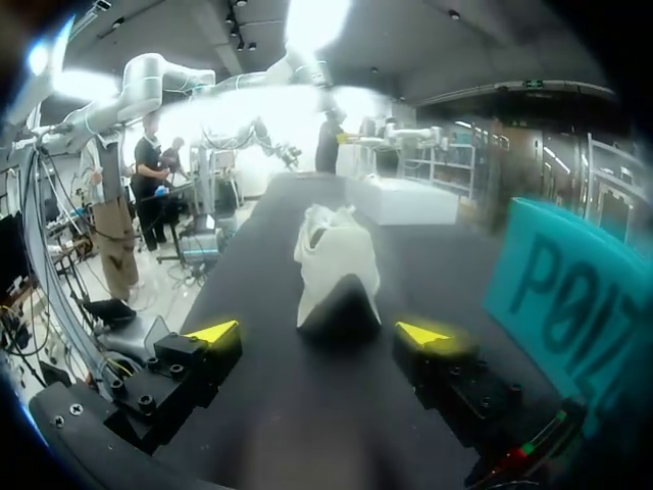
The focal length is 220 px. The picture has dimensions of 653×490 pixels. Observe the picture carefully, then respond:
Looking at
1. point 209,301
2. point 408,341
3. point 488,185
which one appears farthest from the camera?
point 488,185

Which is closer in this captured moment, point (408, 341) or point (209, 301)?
point (408, 341)

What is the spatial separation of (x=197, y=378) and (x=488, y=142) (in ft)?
12.775

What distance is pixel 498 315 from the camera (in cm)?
20.2

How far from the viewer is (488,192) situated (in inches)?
102.99

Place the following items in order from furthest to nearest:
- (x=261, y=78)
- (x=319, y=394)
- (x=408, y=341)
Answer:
(x=261, y=78) > (x=319, y=394) > (x=408, y=341)

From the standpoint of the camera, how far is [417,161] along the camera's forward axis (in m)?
4.080

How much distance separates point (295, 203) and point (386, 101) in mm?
4774

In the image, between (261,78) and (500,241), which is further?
(261,78)

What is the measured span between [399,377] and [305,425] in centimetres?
9.4

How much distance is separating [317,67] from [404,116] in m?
4.930

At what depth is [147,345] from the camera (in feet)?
2.068

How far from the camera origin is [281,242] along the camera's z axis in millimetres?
469

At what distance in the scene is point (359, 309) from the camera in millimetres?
198

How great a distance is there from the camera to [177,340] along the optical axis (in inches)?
2.66

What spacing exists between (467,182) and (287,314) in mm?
3725

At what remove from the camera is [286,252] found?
1.366 ft

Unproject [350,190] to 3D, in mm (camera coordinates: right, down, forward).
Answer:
(122, -228, 829)

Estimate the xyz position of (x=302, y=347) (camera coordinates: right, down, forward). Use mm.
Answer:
(-17, 101, 203)

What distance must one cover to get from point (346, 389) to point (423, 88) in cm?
516.7

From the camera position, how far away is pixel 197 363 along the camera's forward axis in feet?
0.206

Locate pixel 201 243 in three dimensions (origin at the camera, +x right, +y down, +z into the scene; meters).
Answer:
(-1.121, -0.042, 1.835)

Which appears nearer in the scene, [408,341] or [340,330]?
[408,341]
